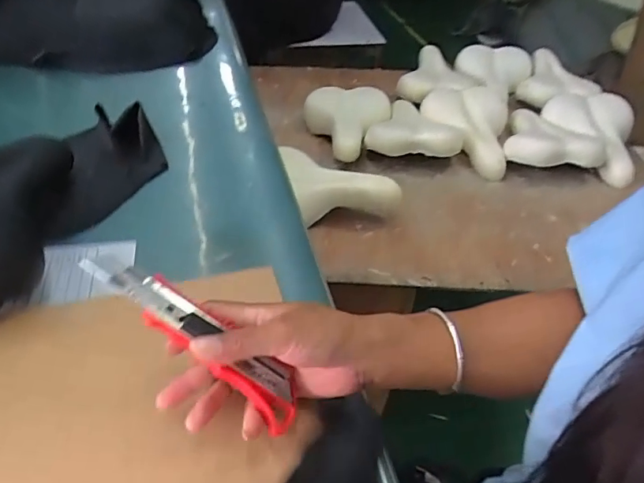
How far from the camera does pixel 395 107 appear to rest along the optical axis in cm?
107.3

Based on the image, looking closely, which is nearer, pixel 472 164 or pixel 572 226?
pixel 572 226

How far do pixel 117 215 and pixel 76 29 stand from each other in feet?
1.96

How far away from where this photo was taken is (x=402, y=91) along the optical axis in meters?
1.14

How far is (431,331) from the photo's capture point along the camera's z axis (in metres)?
0.35

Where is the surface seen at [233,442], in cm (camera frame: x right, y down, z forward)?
(-6.1, 13.8, 33.8)

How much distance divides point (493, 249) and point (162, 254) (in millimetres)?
506

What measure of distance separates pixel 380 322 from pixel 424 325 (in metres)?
0.03

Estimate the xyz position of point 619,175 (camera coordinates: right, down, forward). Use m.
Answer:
(0.556, -0.123, 0.923)

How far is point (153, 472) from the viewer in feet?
1.06

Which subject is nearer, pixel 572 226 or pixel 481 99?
pixel 572 226

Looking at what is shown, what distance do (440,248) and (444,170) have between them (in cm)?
24.1

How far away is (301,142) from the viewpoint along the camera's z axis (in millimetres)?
1033

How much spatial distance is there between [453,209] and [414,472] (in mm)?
625

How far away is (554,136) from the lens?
3.056ft

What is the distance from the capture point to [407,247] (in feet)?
2.57

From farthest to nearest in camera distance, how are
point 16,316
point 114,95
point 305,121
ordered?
point 305,121 > point 114,95 > point 16,316

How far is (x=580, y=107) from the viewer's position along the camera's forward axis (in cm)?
109.1

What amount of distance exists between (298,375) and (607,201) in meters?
0.77

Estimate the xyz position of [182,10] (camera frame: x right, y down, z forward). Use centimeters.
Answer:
(-25.0, -41.5, 88.5)

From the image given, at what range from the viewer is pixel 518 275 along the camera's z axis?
2.412 feet

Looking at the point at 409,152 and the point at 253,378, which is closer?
the point at 253,378

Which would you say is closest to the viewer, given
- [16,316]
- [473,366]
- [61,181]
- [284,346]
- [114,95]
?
[284,346]
